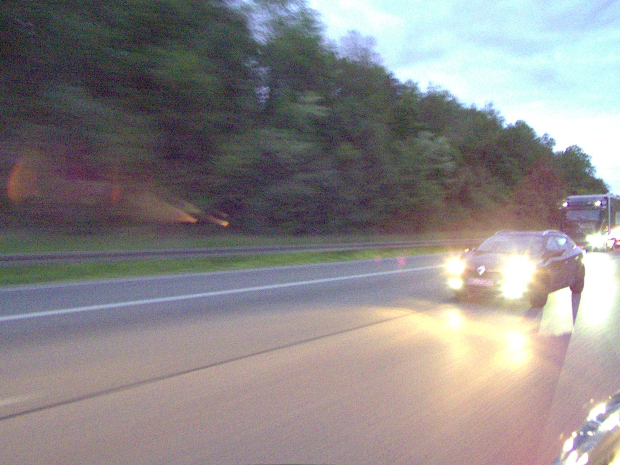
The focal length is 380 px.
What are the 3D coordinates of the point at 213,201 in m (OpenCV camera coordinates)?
(-6.36, -1.95, 25.07)

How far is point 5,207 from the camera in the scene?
18.0m

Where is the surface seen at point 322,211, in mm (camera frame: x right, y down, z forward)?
(1046, -1640, 31592)

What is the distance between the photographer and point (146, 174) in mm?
21932

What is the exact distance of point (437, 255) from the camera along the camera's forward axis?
70.5 feet

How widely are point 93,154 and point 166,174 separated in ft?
15.3

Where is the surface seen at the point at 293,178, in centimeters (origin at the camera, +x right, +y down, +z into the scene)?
(-119, -367, 2720)

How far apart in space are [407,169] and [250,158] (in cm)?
2232

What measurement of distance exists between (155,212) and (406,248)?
46.9 ft

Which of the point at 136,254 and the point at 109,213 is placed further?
the point at 109,213

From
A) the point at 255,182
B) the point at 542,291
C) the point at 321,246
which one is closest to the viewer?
the point at 542,291

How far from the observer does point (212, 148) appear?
28.0m

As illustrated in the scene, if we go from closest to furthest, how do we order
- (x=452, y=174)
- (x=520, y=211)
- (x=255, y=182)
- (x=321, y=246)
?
(x=321, y=246) → (x=255, y=182) → (x=452, y=174) → (x=520, y=211)

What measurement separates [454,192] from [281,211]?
27904mm

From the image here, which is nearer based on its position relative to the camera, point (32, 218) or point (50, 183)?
point (32, 218)

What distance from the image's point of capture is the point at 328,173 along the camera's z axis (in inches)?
1224

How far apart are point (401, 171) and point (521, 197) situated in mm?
37526

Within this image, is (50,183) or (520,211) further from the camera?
(520,211)

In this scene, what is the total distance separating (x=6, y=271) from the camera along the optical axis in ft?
32.8

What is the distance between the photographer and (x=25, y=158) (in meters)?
17.4

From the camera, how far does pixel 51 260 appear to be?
10.5 m

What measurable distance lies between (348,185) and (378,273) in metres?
19.9

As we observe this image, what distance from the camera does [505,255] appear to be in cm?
833
